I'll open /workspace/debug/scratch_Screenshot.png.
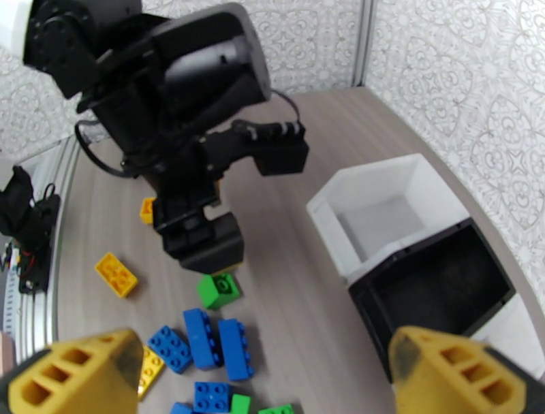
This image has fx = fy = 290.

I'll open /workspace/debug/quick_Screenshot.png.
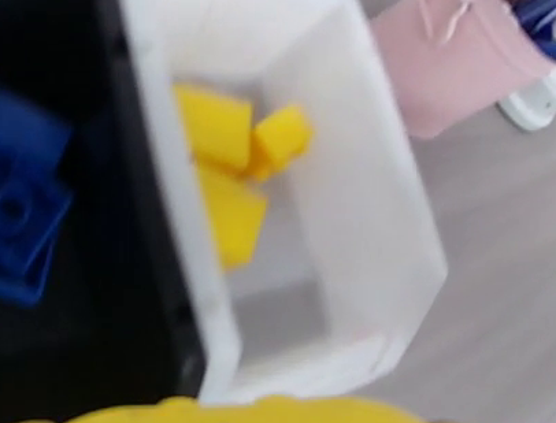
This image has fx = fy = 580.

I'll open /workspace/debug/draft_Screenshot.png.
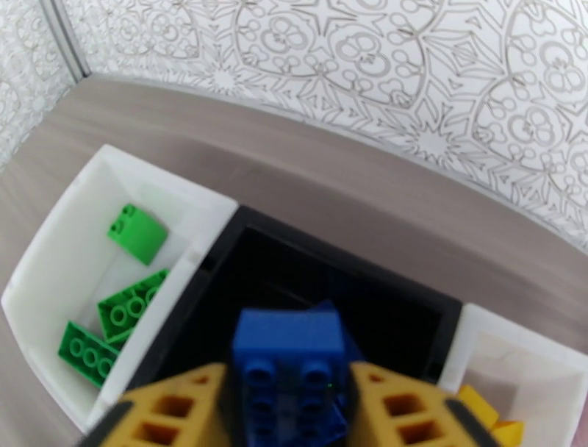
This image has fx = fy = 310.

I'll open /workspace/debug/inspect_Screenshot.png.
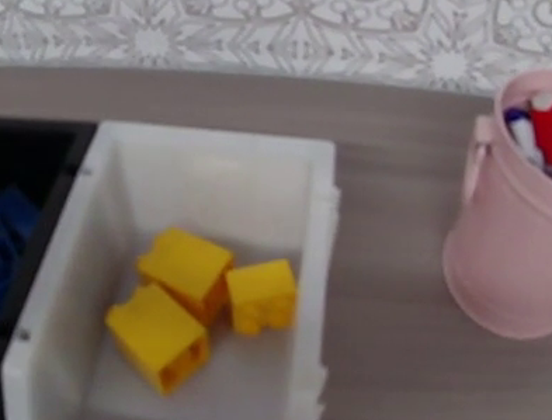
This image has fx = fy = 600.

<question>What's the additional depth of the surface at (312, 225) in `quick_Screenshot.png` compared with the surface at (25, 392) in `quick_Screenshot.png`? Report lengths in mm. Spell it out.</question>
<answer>ninety-seven millimetres</answer>
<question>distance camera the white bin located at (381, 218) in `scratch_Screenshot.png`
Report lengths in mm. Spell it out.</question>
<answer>three hundred eighty-seven millimetres</answer>
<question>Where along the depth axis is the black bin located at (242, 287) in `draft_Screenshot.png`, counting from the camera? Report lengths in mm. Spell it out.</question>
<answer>one hundred seventy-three millimetres</answer>
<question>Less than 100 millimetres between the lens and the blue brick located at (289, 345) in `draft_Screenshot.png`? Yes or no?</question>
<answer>yes</answer>
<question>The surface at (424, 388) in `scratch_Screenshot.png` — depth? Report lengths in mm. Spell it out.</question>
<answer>sixty-three millimetres</answer>
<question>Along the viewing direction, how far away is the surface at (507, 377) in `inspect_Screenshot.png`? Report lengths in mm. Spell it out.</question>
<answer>two hundred ninety millimetres</answer>
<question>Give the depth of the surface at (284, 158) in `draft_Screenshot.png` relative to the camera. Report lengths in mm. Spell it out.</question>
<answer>two hundred sixty-eight millimetres</answer>
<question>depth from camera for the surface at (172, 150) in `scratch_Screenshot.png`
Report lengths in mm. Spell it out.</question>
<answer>one hundred ninety-five millimetres</answer>
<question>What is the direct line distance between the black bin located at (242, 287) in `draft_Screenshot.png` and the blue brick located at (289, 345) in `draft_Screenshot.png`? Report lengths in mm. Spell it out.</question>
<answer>ninety-two millimetres</answer>
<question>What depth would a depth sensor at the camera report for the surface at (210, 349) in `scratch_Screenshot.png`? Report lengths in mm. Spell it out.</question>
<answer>two hundred fifty-two millimetres</answer>
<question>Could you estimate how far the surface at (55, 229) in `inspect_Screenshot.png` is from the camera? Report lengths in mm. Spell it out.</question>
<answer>two hundred fifty-one millimetres</answer>
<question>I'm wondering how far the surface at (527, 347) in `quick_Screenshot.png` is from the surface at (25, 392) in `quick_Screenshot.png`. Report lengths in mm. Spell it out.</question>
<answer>three hundred fifty-three millimetres</answer>
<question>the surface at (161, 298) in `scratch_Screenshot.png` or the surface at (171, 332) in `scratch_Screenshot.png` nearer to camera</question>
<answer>the surface at (171, 332) in `scratch_Screenshot.png`</answer>
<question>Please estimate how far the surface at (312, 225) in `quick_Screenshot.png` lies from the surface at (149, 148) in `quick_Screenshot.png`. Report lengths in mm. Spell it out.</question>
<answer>one hundred thirty-six millimetres</answer>
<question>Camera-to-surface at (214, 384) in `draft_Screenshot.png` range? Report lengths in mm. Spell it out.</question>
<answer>seventy-five millimetres</answer>
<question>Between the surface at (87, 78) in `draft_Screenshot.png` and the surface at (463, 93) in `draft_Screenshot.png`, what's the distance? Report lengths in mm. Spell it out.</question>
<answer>five hundred forty-eight millimetres</answer>
